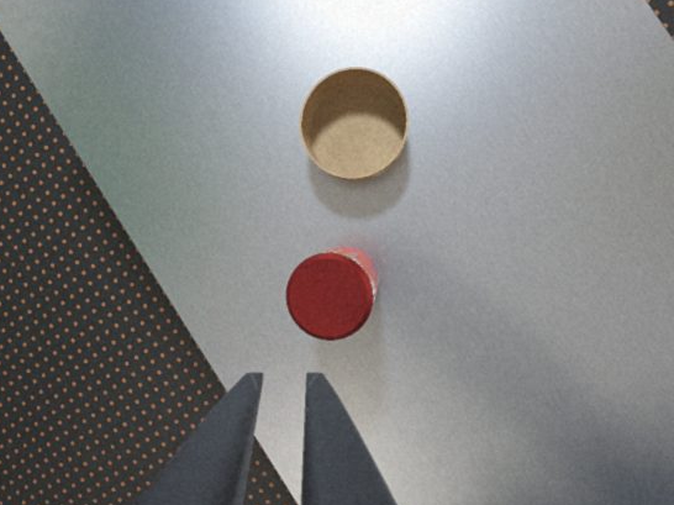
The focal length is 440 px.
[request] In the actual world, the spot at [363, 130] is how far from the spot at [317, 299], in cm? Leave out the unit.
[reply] 19.2
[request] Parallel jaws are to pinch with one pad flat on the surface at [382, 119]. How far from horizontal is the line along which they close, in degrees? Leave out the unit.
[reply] 90
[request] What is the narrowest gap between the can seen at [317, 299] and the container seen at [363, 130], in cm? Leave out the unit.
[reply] 6.3
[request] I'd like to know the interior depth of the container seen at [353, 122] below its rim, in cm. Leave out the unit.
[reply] 3.7
